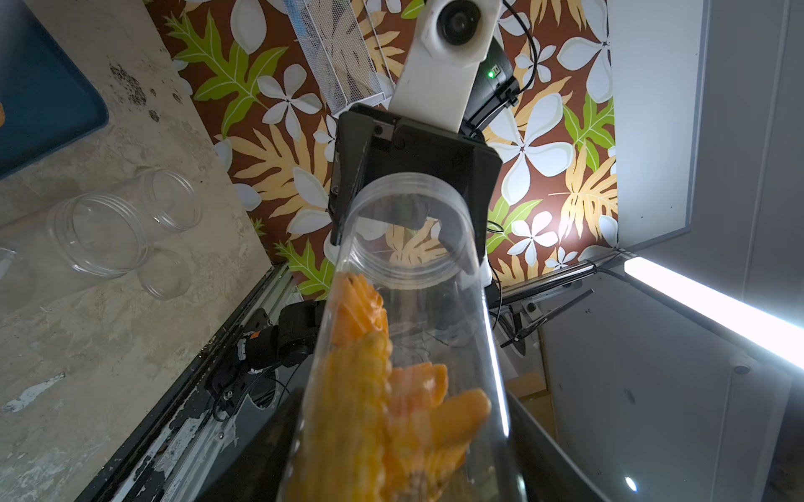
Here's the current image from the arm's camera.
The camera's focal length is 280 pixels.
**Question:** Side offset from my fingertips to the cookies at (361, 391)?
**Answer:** Close to 0.9 cm left.

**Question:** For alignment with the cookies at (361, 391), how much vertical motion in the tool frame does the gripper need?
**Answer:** Looks like 3.0 cm up.

